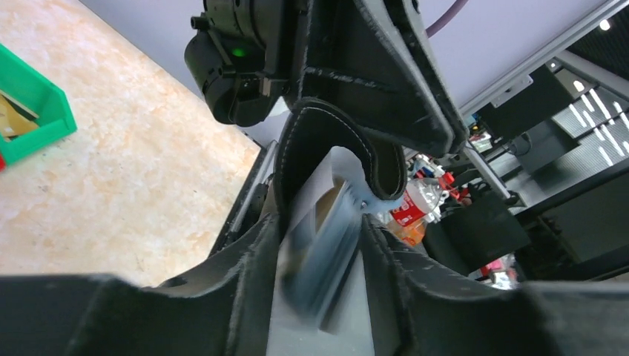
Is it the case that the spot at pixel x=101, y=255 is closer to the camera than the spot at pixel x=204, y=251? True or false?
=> True
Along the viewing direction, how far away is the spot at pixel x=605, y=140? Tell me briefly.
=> It's 412.1 cm away.
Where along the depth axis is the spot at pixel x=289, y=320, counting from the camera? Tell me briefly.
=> I'd say 13.4 cm.
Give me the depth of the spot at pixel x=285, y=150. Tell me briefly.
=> I'd estimate 15.0 cm.
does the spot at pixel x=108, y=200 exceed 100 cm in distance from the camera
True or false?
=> False
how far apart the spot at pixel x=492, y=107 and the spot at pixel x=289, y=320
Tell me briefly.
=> Estimated: 102.5 cm.
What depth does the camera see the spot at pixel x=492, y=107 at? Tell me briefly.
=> About 96.4 cm.
